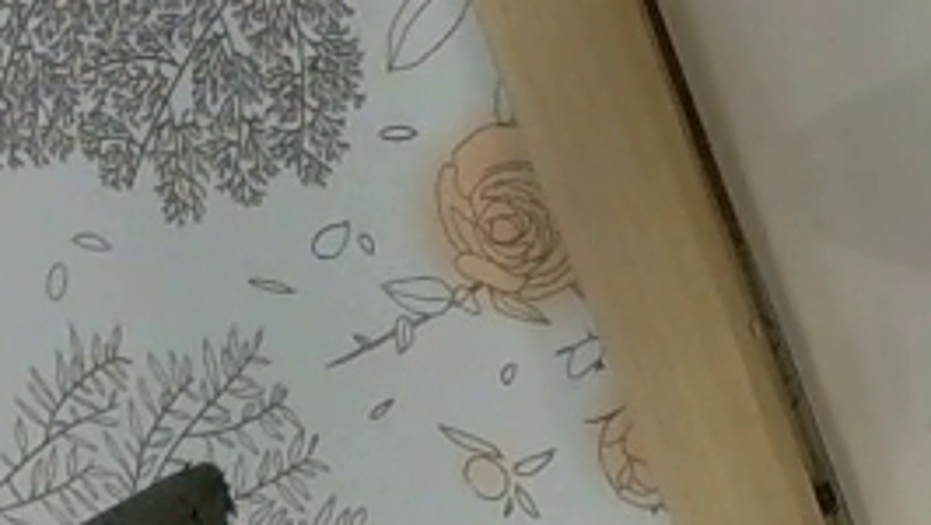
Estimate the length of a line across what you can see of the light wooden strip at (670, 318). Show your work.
Physical size: about 2.0 cm
Edges: (610, 341), (744, 291)
Size in the image = sqrt((744 - 610)^2 + (341 - 291)^2) = 143 px
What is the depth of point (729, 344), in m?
0.18
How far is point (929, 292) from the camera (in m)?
0.18
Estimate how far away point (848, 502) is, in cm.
19.0
